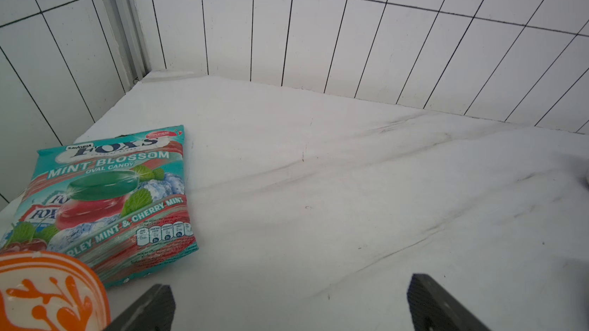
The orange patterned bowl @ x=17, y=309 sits 5 in from the camera.
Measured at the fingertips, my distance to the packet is 6 in.
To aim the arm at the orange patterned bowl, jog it 5 in to the left and 1 in down.
